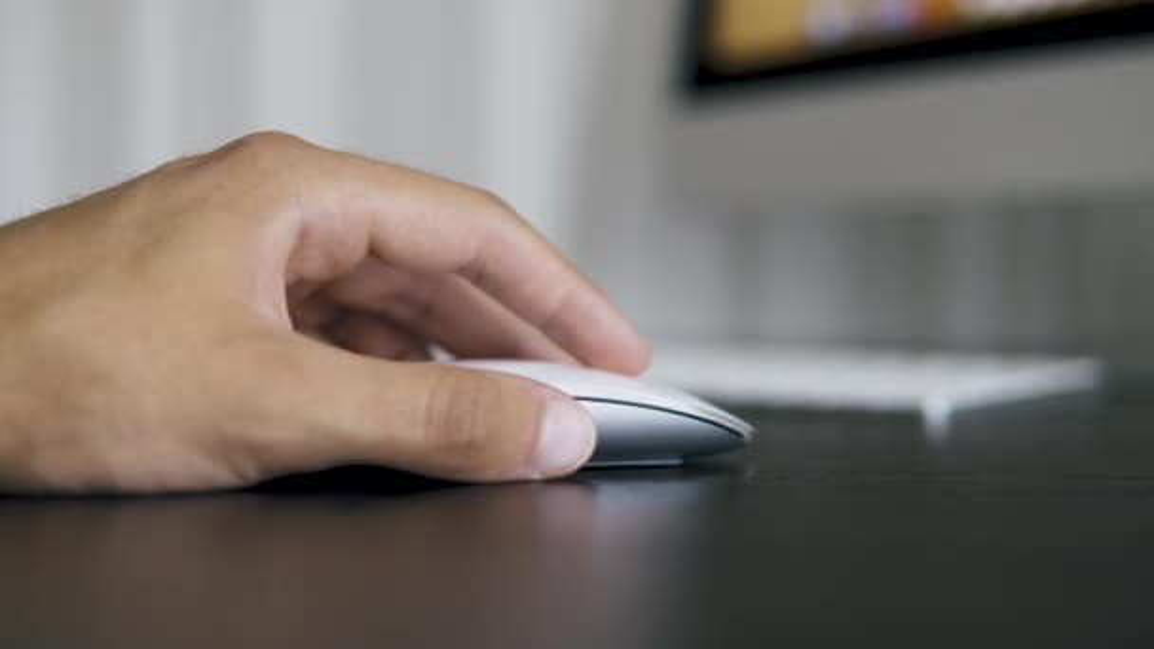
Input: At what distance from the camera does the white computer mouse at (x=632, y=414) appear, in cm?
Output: 49.1 centimeters
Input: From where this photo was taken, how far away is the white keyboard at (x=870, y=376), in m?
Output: 0.688 meters
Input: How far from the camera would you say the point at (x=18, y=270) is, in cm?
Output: 46.4 centimeters
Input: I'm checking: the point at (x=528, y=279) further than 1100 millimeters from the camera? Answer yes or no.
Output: no
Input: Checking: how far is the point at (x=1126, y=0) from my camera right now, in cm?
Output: 79.8 centimeters
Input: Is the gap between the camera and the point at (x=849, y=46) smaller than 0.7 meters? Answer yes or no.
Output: no
